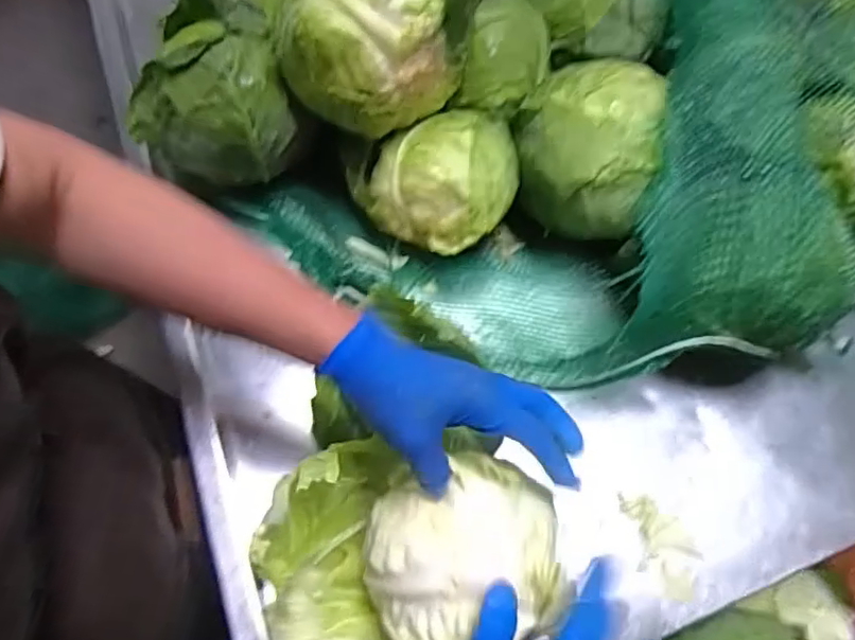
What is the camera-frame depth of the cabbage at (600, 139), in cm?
57.0
